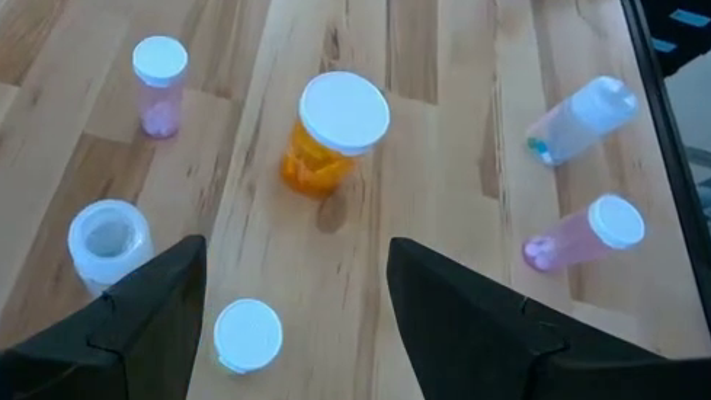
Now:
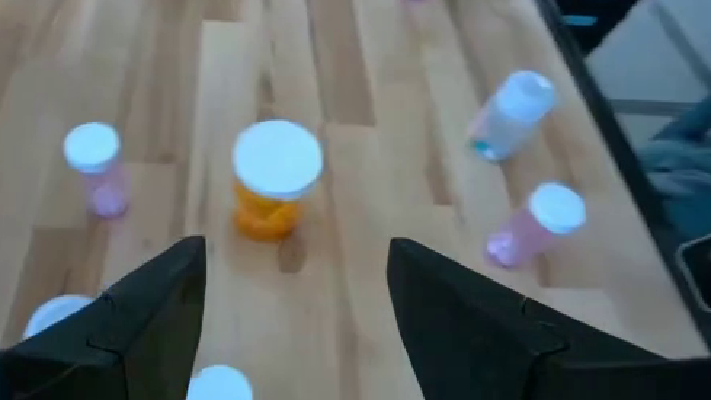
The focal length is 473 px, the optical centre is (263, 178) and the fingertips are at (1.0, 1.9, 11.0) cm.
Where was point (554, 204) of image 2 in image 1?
[614, 216]
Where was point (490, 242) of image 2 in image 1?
[530, 244]
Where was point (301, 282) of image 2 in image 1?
[336, 242]
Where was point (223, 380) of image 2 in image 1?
[254, 314]
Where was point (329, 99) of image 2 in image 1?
[394, 67]
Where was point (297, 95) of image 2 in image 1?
[363, 56]
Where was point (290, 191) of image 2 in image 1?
[350, 146]
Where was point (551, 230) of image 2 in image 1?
[606, 242]
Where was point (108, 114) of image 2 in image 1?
[174, 34]
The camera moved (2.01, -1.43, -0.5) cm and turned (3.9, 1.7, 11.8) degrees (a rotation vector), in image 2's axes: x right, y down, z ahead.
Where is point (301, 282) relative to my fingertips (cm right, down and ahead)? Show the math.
Match in image 1: (336, 242)
Lens distortion: small
Without the rotation = (336, 242) rotated by (-3.9, -1.7, -11.8) degrees = (337, 260)
Shift in x = 337 - 301 = 36 px
Pixels from centre = 337 - 263 = 74 px
Depth = (focal length * move right - pixels from centre * move ahead) / shift = (473 * 2.01 - 74 * (-0.5)) / 36 = (950.73 - (-37)) / 36 = 987.73 / 36 = 27.4 cm
Right of the camera = (x - centre x) * depth / focal length = (301 - 263) * 27.4 / 473 = 2.2 cm
Down from the camera = (y - centre y) * depth / focal length = (282 - 178) * 27.4 / 473 = 6.0 cm
From the fingertips = (right, down, depth) - fingertips = (2.2, 6.0, 27.4) - (1.0, 1.9, 11.0) = (1.2, 4.1, 16.4) cm
Between the fingers? no
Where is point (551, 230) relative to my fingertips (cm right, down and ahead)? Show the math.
Match in image 1: (606, 242)
Lens distortion: small
Without the rotation = (606, 242) rotated by (-3.9, -1.7, -11.8) degrees = (596, 204)
Shift in x = 596 - 551 = 45 px
Pixels from centre = 596 - 263 = 333 px
Depth = (focal length * move right - pixels from centre * move ahead) / shift = (473 * 2.01 - 333 * (-0.5)) / 45 = (950.73 - (-166.5)) / 45 = 1117.23 / 45 = 24.8 cm
Right of the camera: about 15.2 cm
Down from the camera: about 2.8 cm
From the fingertips = (right, down, depth) - fingertips = (15.2, 2.8, 24.8) - (1.0, 1.9, 11.0) = (14.2, 0.9, 13.8) cm
Between the fingers? no
